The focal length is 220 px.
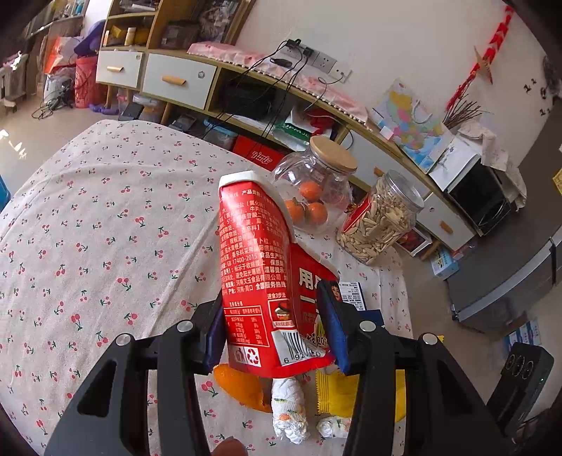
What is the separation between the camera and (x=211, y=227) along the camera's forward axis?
0.281 m

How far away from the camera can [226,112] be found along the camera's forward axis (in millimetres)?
775

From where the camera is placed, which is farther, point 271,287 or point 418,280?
point 418,280

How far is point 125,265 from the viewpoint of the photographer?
20.0cm

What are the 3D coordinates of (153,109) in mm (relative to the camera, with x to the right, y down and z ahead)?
(-582, -580, 782)

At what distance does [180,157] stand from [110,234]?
0.624 ft

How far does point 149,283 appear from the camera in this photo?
0.662ft

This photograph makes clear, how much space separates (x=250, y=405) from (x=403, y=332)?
298mm

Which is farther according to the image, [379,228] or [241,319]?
[379,228]

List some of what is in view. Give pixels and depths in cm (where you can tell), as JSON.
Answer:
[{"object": "glass jar", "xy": [316, 186]}, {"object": "twisted tissue", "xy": [290, 409], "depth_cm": 15.6}, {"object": "red noodle packet", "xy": [256, 281], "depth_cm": 8.1}, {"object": "orange peel", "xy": [242, 388], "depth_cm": 16.2}, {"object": "yellow wrapper", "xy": [337, 393], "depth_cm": 18.0}, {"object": "smaller tissue ball", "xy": [332, 426]}]

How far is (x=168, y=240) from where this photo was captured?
0.243 metres

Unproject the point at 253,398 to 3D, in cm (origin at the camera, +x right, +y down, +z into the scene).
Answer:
(-2.2, 15.8, 16.0)

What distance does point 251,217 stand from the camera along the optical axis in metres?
0.086

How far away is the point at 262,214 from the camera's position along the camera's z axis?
0.285 ft

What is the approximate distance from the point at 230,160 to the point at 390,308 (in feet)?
1.302

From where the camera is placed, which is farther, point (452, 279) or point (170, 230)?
point (452, 279)

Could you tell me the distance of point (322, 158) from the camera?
0.938 feet

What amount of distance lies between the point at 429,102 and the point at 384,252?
0.896m
